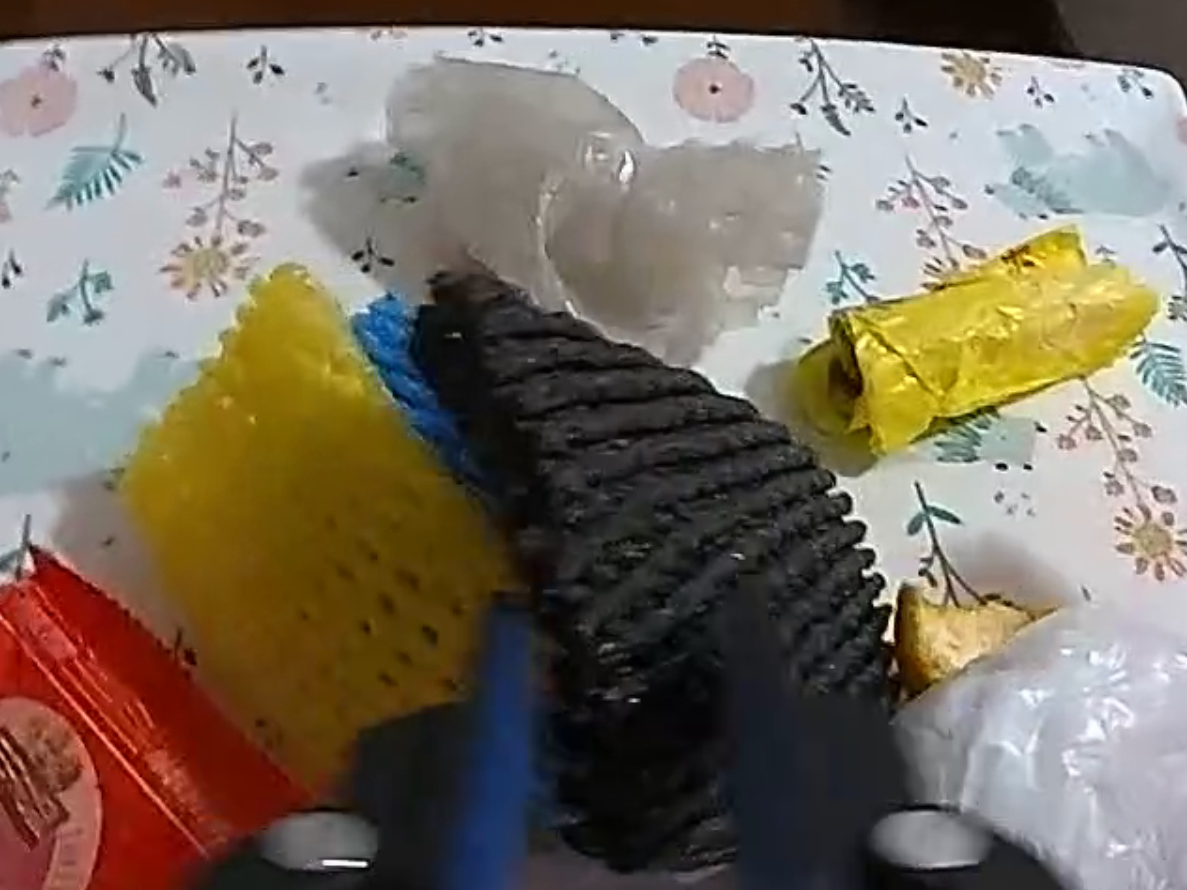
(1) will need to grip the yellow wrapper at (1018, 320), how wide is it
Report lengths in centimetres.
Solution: 3.0 cm
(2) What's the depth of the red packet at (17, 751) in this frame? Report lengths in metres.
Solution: 0.153 m
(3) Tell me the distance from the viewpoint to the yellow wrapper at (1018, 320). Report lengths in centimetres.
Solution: 24.7 cm
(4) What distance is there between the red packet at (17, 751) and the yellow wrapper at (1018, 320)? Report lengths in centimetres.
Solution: 21.6 cm
